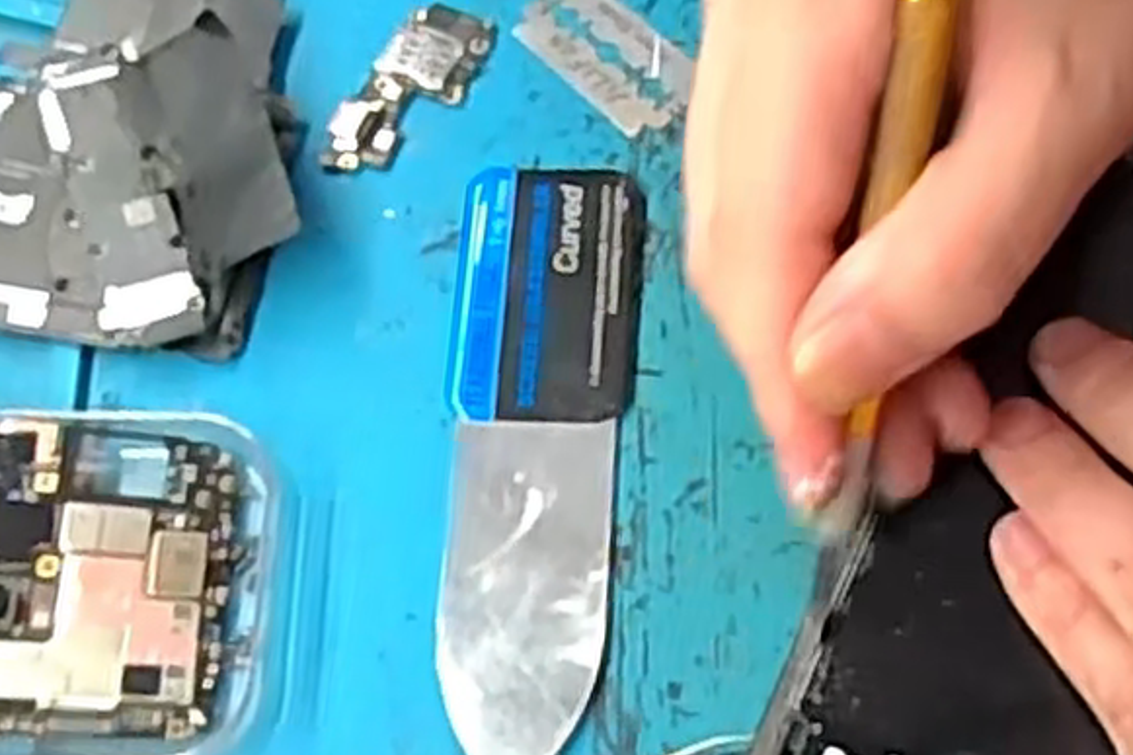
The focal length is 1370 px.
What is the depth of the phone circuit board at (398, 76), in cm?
28.6
